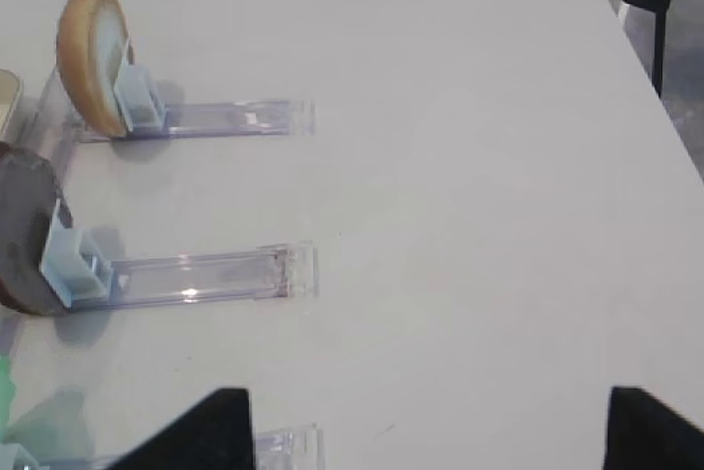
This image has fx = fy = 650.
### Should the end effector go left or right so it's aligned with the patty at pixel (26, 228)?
left

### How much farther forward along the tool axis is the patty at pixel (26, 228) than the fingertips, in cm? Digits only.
22.0

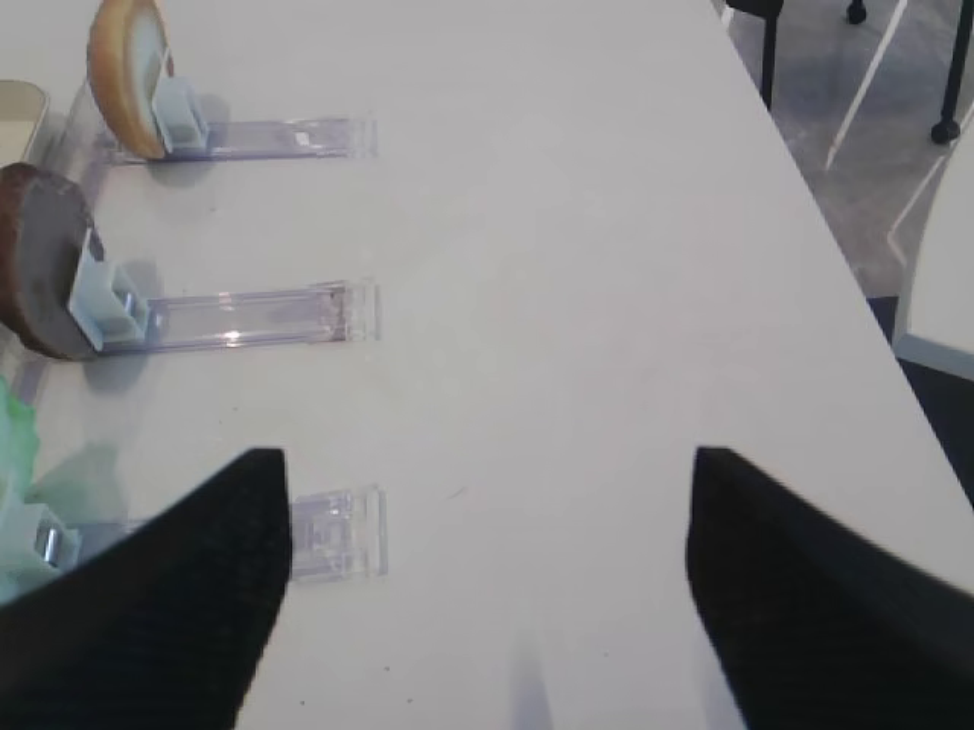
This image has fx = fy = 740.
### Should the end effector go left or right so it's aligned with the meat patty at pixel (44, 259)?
left

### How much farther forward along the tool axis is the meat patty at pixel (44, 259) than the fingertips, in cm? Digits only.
21.9

